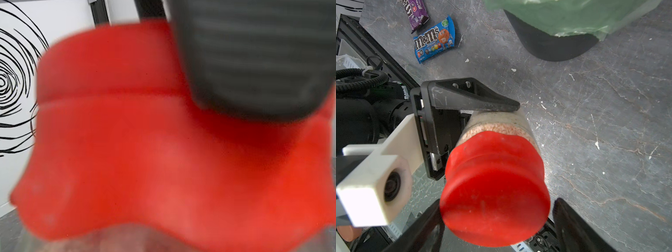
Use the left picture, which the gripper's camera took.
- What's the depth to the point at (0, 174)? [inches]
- 24.6 in
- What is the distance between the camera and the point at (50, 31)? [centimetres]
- 73.2 cm
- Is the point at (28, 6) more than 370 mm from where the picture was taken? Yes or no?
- Yes
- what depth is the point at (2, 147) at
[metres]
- 0.632 m
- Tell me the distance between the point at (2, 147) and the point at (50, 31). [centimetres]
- 28.5 cm
